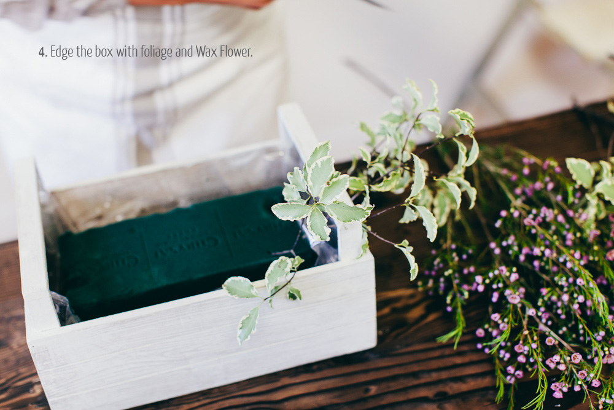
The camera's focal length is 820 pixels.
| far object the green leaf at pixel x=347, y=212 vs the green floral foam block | The green floral foam block |
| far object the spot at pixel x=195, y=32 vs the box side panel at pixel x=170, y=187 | The spot at pixel x=195, y=32 |
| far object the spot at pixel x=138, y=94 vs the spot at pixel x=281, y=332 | The spot at pixel x=138, y=94 |
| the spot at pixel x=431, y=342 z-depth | 77 centimeters |
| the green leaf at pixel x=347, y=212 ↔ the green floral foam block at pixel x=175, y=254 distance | 19 centimeters |
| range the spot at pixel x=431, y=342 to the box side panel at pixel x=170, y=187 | 30 centimeters |
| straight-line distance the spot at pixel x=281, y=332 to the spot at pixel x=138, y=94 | 41 centimeters |
